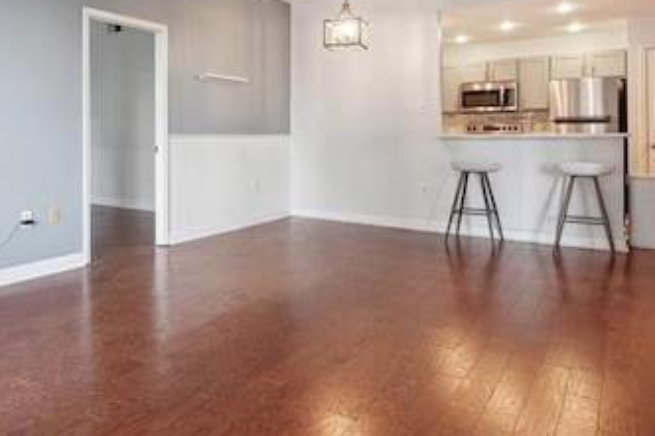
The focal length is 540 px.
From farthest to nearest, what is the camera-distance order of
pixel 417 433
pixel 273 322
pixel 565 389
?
pixel 273 322
pixel 565 389
pixel 417 433

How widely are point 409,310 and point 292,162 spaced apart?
12.7ft

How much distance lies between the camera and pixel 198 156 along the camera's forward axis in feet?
17.8

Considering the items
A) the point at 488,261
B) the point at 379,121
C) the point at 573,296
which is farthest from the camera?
the point at 379,121

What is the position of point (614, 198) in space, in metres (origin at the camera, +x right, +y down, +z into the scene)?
(2.53, -0.24, 5.63)

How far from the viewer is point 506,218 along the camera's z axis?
609cm

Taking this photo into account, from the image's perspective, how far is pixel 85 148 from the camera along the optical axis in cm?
403

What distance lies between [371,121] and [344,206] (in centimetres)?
109

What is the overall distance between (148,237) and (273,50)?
285 cm

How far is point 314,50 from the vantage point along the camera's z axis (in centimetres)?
678

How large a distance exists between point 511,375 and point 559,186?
3572 mm

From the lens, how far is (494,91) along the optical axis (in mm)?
8073

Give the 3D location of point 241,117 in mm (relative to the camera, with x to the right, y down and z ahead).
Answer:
(-1011, -1170, 6098)

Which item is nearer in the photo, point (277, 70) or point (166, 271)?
point (166, 271)

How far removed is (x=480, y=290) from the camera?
13.3 feet

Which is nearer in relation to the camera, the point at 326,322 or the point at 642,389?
the point at 642,389

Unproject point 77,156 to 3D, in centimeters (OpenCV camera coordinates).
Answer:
(-199, -48, 399)

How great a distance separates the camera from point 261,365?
2.61 meters

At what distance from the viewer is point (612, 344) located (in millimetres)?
3187

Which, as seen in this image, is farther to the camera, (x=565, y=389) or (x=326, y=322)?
(x=326, y=322)

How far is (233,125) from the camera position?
19.6 feet

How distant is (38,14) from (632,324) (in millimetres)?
4281

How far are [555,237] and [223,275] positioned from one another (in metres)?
3.28
